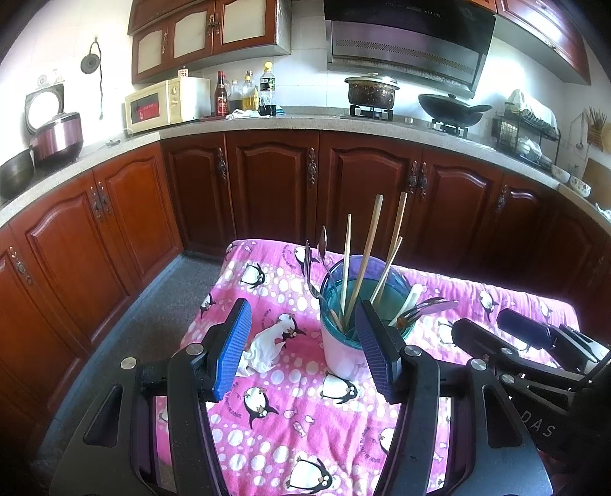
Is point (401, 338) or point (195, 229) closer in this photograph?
point (401, 338)

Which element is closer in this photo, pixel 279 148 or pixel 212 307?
pixel 212 307

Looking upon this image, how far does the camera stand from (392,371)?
7.1 cm

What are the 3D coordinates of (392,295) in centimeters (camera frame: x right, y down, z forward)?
(11.8, 6.0, 28.9)

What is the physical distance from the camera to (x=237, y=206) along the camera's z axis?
104.8 cm

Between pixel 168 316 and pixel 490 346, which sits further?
pixel 168 316

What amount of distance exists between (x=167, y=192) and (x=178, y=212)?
0.129 m

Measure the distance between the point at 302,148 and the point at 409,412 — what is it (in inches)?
35.44

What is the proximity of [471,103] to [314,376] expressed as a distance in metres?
1.563

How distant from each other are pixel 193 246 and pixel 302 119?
92.0cm

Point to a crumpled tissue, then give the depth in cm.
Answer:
(264, 347), 30.2 cm

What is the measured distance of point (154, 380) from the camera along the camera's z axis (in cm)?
6.4

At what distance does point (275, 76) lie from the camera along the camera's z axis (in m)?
1.131

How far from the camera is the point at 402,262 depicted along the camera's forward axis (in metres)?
1.025

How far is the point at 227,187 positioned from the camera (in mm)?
1000

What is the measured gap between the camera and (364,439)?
213mm

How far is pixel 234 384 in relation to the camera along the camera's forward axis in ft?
0.897

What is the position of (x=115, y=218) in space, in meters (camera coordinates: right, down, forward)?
(-0.790, -0.131, 0.759)
